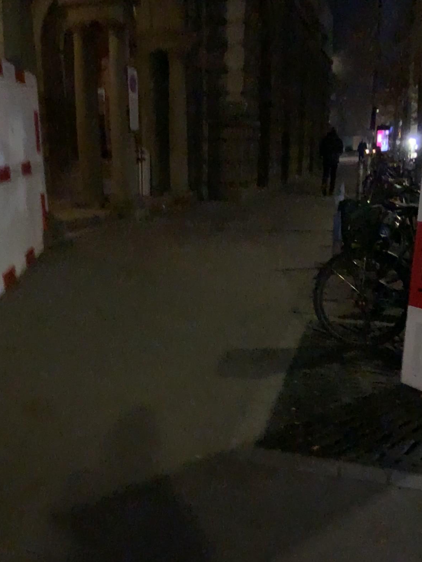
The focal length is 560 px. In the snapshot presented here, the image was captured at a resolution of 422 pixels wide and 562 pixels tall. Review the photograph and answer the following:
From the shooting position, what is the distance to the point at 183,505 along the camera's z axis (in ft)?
7.44

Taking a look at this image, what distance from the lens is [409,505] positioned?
2.27 meters

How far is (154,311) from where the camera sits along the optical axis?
4759 mm

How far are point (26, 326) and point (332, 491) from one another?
280 centimetres

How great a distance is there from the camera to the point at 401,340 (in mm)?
3514

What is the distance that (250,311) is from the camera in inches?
190

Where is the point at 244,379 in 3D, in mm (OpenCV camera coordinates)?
(211, 623, 3524)

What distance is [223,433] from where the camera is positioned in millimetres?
2882

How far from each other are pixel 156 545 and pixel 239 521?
0.34 m

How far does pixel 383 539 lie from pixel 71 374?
210 centimetres

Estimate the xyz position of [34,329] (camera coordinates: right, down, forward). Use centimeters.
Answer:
(-135, 37, 426)

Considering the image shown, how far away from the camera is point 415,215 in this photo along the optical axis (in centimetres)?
328

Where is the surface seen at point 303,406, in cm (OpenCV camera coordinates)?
(53, 72, 320)

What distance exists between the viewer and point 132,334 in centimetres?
420

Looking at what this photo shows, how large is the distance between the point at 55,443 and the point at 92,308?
2.16 meters

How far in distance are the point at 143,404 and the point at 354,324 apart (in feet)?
5.45

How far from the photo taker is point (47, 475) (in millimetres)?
2451

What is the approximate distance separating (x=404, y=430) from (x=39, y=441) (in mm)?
1851
